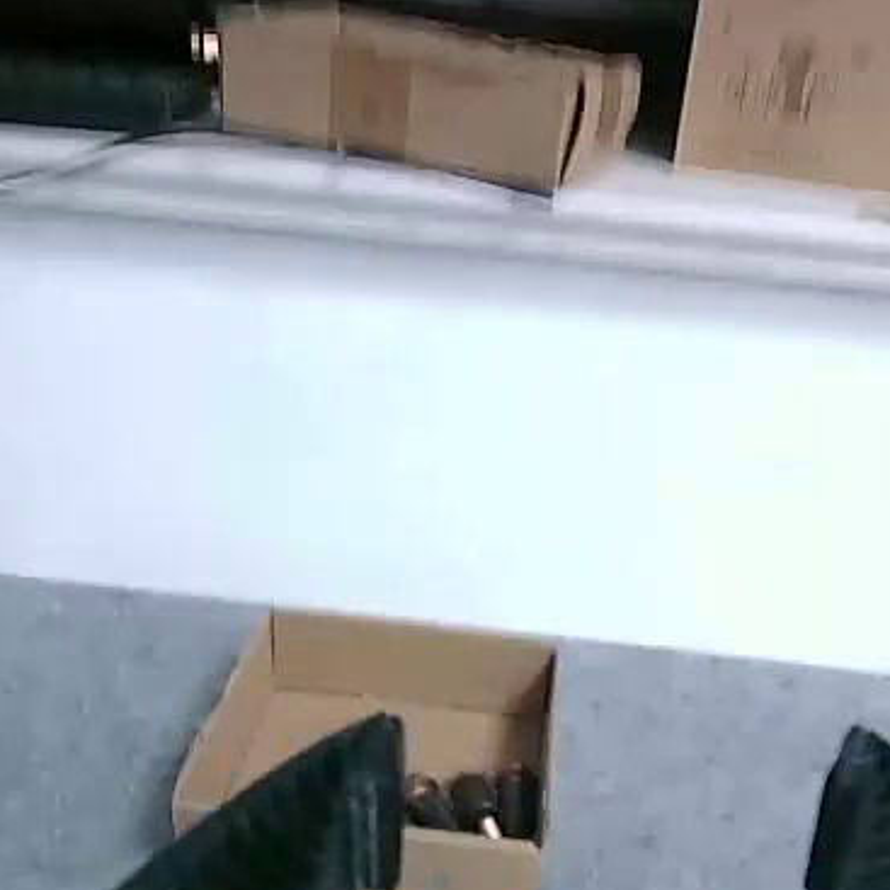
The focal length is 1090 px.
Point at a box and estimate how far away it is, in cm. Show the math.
Position in the image: (525, 115)
Opposite edges: (222, 55), (627, 133)
Size in the image = sqrt((627 - 222)^2 + (133 - 55)^2) = 412 px
Real size: about 19.9 cm
Depth = focal length * real size / size in the image = 1090 * 19.9 / 412 = 52.6 cm
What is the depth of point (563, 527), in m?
0.631
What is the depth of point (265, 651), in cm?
57.0
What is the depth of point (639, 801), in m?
0.538
